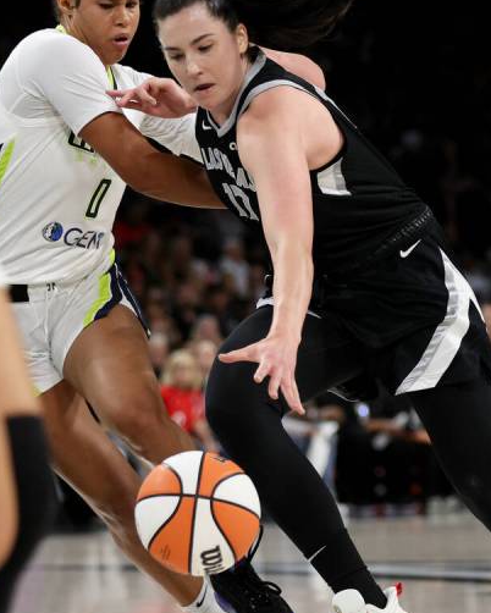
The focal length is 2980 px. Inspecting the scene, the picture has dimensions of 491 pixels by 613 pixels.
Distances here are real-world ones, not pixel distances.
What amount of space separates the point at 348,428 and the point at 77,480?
1491 centimetres

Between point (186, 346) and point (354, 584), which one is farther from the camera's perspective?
point (186, 346)

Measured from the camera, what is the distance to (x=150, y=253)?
1083 inches

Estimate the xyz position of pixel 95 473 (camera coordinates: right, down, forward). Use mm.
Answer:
(-429, 478, 8553)

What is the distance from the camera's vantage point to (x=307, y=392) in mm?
7949

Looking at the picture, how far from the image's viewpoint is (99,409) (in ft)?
27.9

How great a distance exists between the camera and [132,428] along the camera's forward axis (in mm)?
8437

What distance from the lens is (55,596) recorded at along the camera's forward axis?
1360 centimetres

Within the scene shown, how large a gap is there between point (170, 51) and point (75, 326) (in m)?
0.98

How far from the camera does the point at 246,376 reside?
7.78 metres

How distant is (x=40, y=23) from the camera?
30.4m

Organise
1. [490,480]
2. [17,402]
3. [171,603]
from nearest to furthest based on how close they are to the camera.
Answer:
[17,402]
[490,480]
[171,603]

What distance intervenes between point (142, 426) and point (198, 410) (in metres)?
12.9

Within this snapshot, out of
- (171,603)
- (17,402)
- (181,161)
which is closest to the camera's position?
(17,402)

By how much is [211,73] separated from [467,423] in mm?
1214

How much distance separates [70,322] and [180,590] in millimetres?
935

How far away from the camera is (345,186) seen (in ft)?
26.6

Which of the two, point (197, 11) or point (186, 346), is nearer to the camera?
point (197, 11)

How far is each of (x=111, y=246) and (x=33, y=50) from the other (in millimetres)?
710

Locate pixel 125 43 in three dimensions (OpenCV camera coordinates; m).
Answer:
(-0.38, -0.82, 9.28)

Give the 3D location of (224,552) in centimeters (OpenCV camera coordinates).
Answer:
(-5, 63, 764)

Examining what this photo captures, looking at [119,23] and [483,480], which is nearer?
[483,480]

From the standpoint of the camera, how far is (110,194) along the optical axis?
9.17 metres
